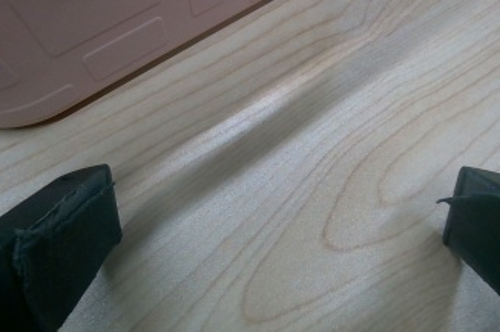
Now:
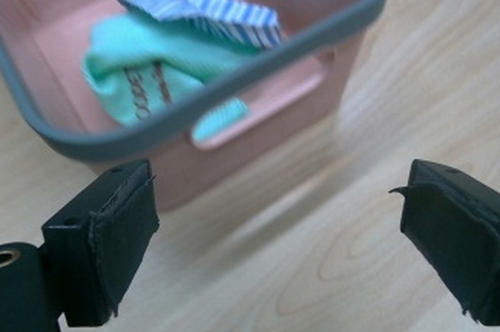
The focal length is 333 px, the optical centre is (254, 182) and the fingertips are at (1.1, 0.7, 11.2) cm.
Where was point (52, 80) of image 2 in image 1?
out of view
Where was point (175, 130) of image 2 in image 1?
out of view
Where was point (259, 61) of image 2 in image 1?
out of view
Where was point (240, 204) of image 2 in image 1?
[173, 113]
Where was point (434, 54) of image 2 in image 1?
out of view
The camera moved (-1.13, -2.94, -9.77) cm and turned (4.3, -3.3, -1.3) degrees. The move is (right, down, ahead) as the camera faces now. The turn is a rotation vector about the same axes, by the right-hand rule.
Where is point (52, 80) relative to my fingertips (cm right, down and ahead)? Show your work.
Match in image 1: out of view, so can't triangulate
Estimated depth ≈ 24.9 cm
Right of the camera ≈ -15.2 cm
Down from the camera ≈ -7.8 cm
Offset = (right, down, depth) - fingertips = (-15.2, -7.8, 24.9) - (1.1, 0.7, 11.2) = (-16.3, -8.5, 13.7) cm
Would closing now pinch that exact spot? no
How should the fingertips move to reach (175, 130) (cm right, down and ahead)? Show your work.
Match in image 1: out of view, so can't triangulate
Estimated depth ≈ 14.2 cm
Right of the camera = (x - centre x) * depth / focal length = (175 - 254) * 14.2 / 333 = -3.4 cm
Down from the camera = (y - centre y) * depth / focal length = (130 - 182) * 14.2 / 333 = -2.2 cm
Offset = (right, down, depth) - fingertips = (-3.4, -2.2, 14.2) - (1.1, 0.7, 11.2) = (-4.5, -2.9, 3.0) cm
Would closing now pinch that exact spot? no
